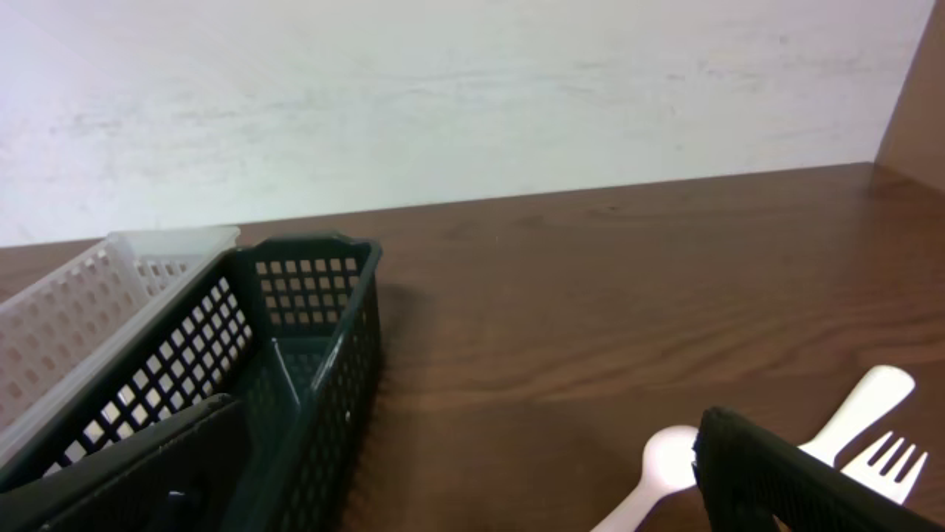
| gripper line to the white spoon at x=668, y=478, vertical (wrist cam) | 14.3 cm down |
| L/R offset to the white spoon at x=668, y=478 | 10.8 cm right |
| fingertip plane to the white spoon at x=668, y=478 | 11.7 cm |
